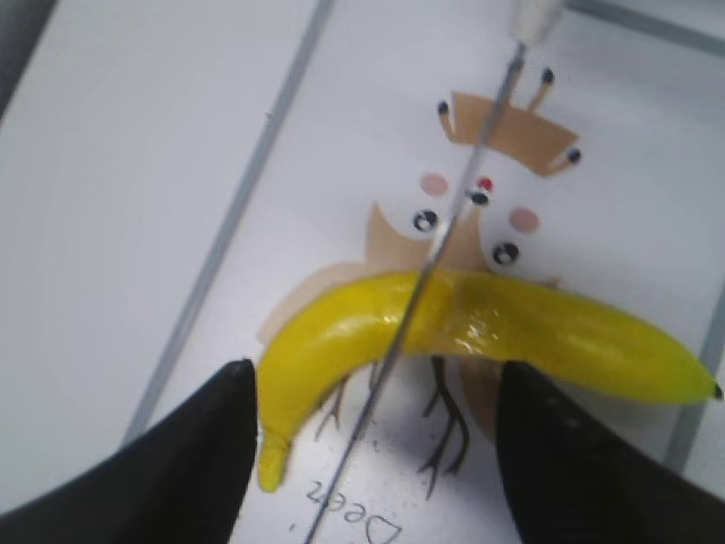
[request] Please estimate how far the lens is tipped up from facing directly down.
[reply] around 12 deg
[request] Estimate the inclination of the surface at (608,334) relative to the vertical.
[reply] around 58 deg
